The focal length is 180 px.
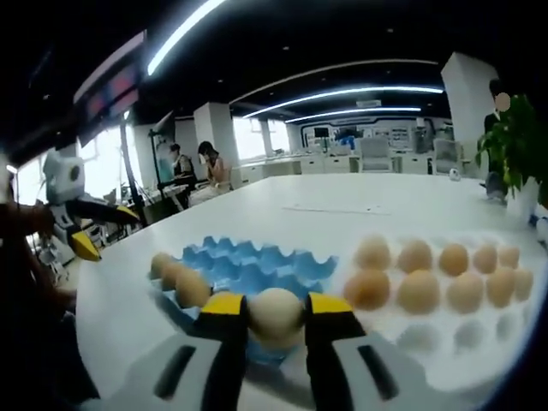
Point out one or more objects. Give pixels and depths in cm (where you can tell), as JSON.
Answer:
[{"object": "white tray", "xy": [479, 342]}, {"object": "blue egg tray", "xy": [257, 265], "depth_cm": 20.0}]

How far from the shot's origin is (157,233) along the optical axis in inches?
18.71

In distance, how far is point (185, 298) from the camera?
5.82 inches

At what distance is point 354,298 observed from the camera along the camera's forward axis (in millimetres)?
126

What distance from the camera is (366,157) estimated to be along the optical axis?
83.52 inches

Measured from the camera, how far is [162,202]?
183.3 centimetres

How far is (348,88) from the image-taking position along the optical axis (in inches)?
141.46

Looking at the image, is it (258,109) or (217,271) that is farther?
(258,109)

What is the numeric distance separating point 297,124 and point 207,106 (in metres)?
3.559

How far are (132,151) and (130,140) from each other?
0.301m

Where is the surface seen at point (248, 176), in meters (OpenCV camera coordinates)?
(-0.548, -0.703, 3.499)

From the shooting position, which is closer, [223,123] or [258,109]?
[223,123]

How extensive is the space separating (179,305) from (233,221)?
0.328 m

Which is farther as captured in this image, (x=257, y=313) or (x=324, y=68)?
(x=324, y=68)

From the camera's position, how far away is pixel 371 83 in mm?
3229

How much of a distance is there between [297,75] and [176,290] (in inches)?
160.91

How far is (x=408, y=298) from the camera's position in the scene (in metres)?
0.103

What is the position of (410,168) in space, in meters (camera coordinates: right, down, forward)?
(1.781, -0.584, 1.851)
